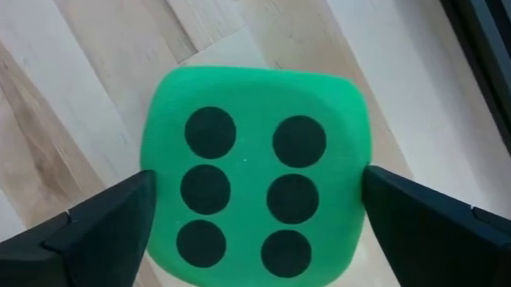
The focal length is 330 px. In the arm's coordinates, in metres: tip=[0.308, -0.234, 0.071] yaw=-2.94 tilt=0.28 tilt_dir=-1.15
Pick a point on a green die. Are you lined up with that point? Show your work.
Green die: at (256, 144)
Going straight down, the gripper lands at: (266, 187)
Error right in the picture ≈ -0.003 m
Error up in the picture ≈ 0.015 m
Picture right, in the arm's axes = (cos(yaw), sin(yaw)) = (cos(-2.94), sin(-2.94)) = (-0.980, -0.200)
Picture up, in the arm's axes = (-sin(yaw), cos(yaw)) = (0.200, -0.980)
Move = error right × picture right + error up × picture up = -0.003 × (-0.980, -0.200) + 0.015 × (0.200, -0.980) = (0.006, -0.014) m
Target = tip + move = (0.308, -0.234) + (0.006, -0.014) = (0.314, -0.248) m
Length of the move = √(0.006² + (-0.014)²) = 0.015 m
Lined up (within 0.02 m)? 0.015 < 0.02, so yes
